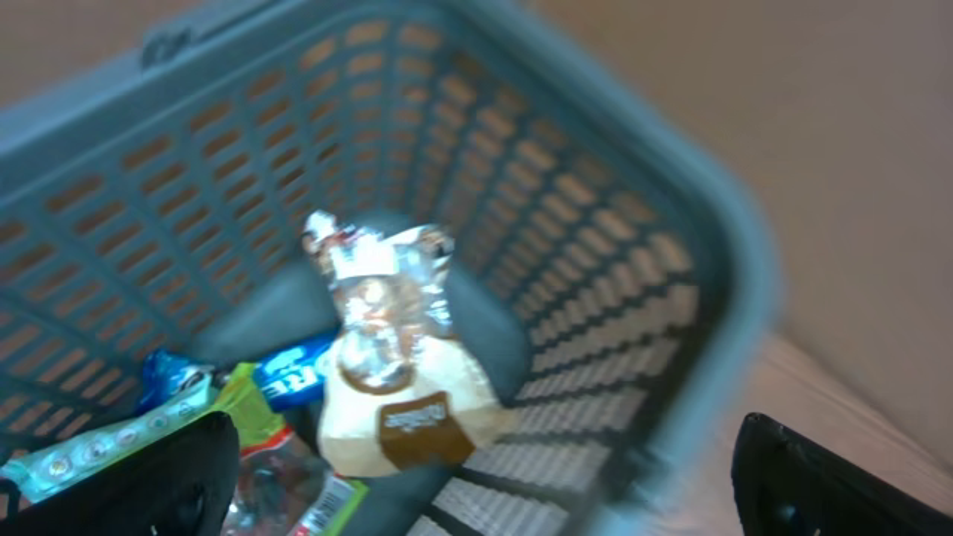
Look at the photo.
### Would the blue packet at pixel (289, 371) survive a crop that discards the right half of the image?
Yes.

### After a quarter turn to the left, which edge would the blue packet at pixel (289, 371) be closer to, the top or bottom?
Bottom.

